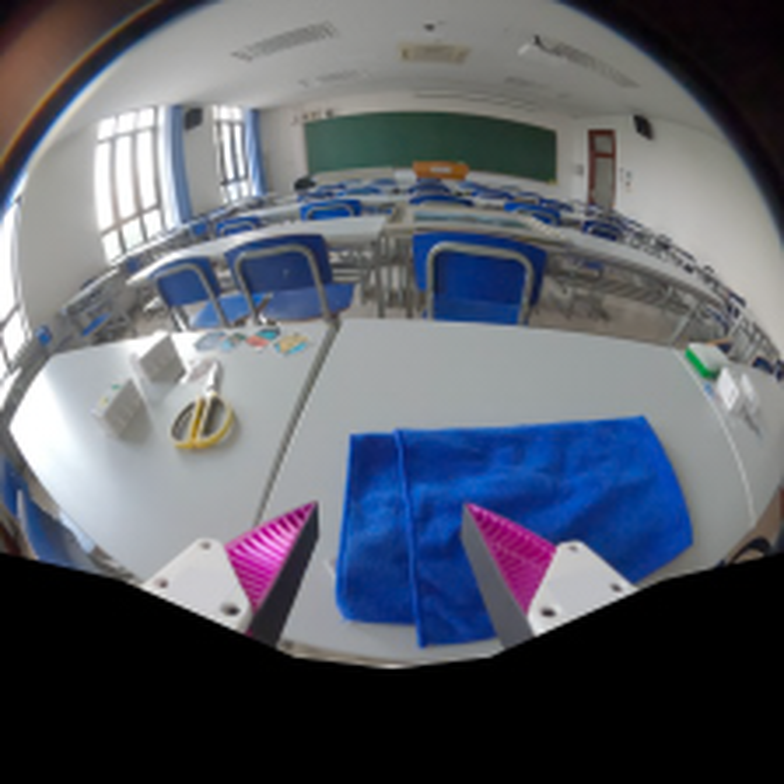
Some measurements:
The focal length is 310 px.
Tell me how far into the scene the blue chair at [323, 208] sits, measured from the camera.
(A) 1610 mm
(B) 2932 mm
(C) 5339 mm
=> A
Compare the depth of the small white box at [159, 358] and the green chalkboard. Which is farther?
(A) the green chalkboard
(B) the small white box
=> A
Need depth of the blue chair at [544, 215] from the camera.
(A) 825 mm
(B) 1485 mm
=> B
